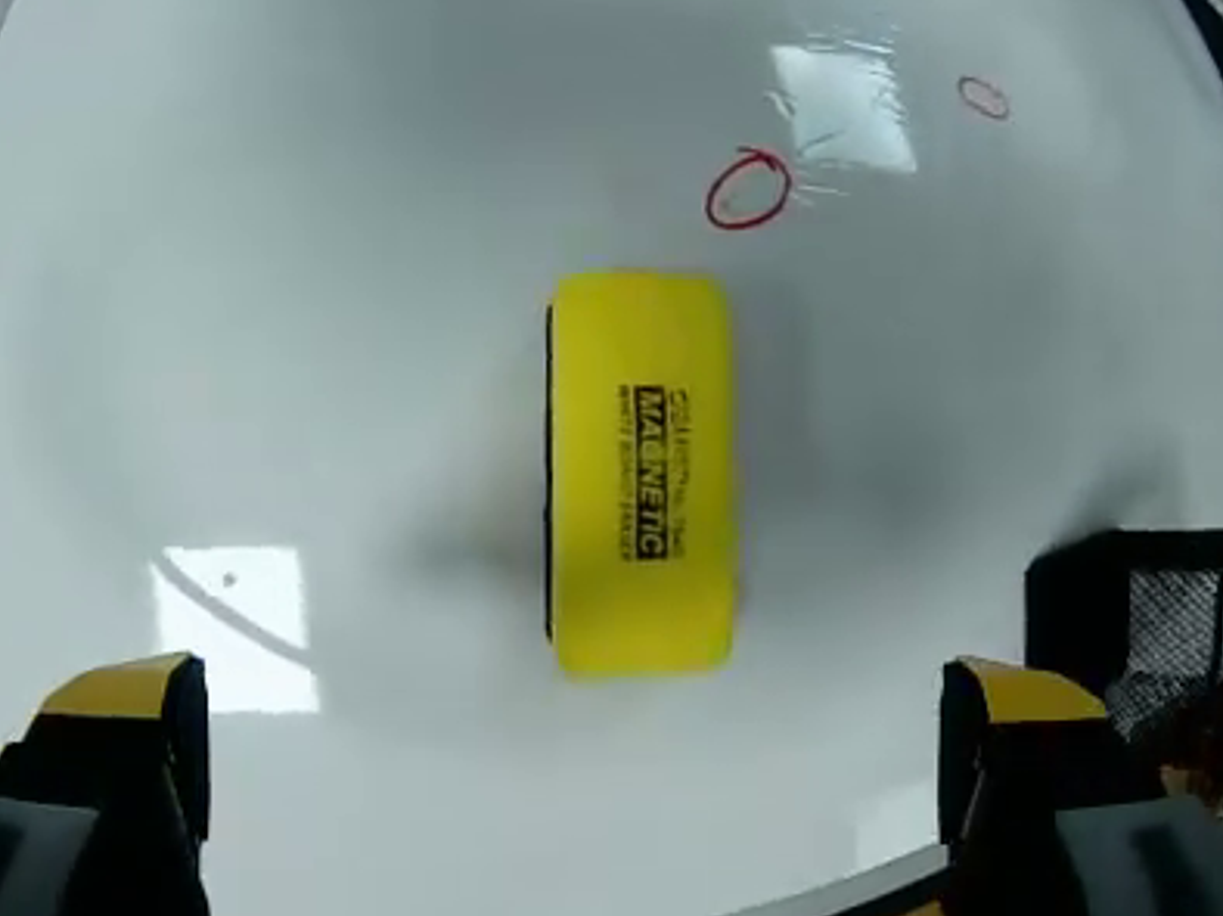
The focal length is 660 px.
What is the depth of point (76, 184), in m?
0.185
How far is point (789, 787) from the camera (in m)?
0.184
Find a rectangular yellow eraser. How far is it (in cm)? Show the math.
Location: (637, 343)
Edge pixels: (640, 271), (640, 672)
Size in pixels = 672 - 271 = 401 px
Physical size: about 10.8 cm
Distance = focal length * physical size / size in pixels = 660 * 10.8 / 401 = 17.8 cm
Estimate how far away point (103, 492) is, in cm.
17.2
